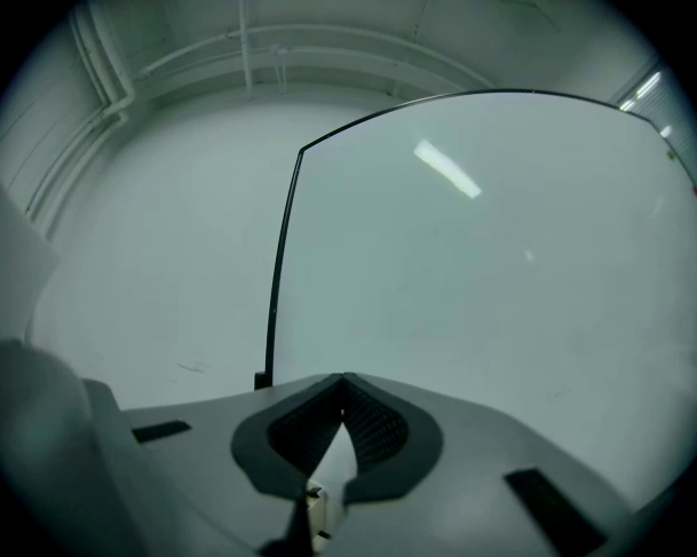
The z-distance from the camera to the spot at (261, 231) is 0.44 metres.
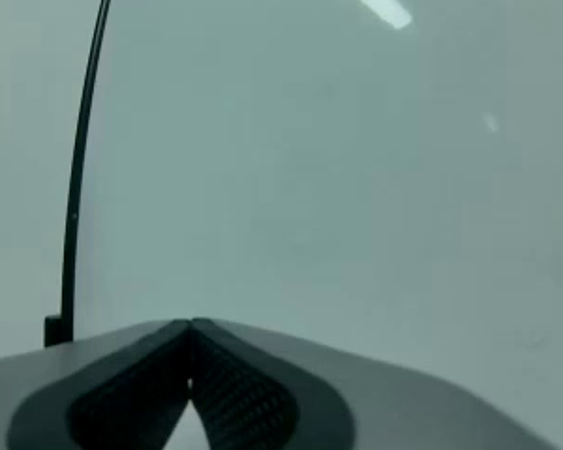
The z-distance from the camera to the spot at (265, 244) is 0.21 metres.
